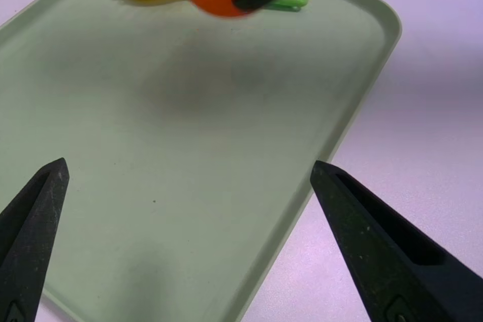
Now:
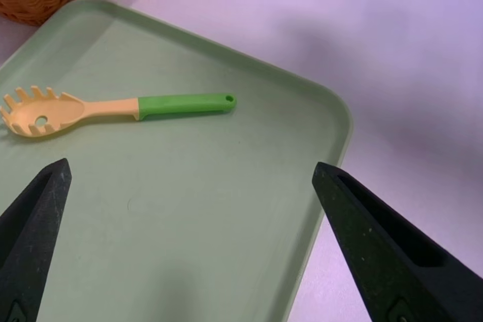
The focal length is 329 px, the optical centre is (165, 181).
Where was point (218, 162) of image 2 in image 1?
[288, 45]
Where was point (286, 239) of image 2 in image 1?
[337, 106]
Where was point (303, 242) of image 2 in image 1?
[351, 109]
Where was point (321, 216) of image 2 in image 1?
[368, 93]
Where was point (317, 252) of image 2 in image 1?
[360, 120]
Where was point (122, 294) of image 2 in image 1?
[208, 120]
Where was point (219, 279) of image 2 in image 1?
[283, 123]
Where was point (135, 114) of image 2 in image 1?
out of view
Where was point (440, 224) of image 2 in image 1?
[461, 117]
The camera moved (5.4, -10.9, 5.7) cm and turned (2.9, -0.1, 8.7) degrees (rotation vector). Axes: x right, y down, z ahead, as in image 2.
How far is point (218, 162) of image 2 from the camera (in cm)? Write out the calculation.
Match in image 1: (288, 45)
Lens distortion: small
Corrected for the turn = (288, 45) rotated by (-2.9, 0.1, -8.7) degrees = (266, 47)
Disparity in y = 47 - 162 = -115 px
Pixels from centre = 47 - 181 = -134 px
Depth = (focal length * move down - pixels from centre * move ahead) / disparity = (329 * (-10.9) - (-134) * 5.7) / (-115) = (-3586.1 - (-763.8)) / (-115) = -2822.3 / (-115) = 24.5 cm
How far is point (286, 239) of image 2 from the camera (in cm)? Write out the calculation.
Match in image 1: (337, 106)
Lens distortion: small
Corrected for the turn = (337, 106) rotated by (-2.9, 0.1, -8.7) degrees = (324, 98)
Disparity in y = 98 - 239 = -141 px
Pixels from centre = 98 - 181 = -83 px
Depth = (focal length * move down - pixels from centre * move ahead) / disparity = (329 * (-10.9) - (-83) * 5.7) / (-141) = (-3586.1 - (-473.1)) / (-141) = -3113 / (-141) = 22.1 cm
